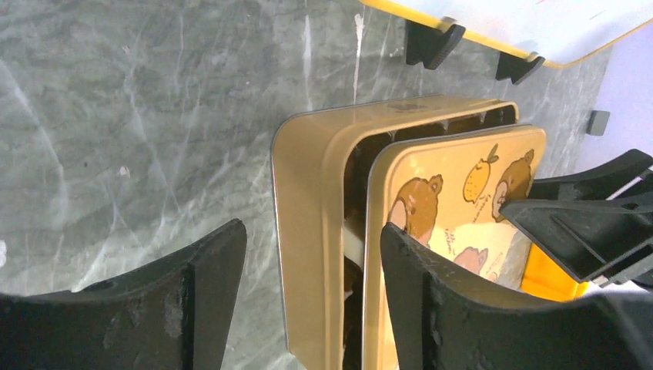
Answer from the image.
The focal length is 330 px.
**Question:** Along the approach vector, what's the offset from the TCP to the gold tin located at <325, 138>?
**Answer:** Around 4.0 centimeters

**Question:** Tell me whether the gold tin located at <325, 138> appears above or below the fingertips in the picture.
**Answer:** Above

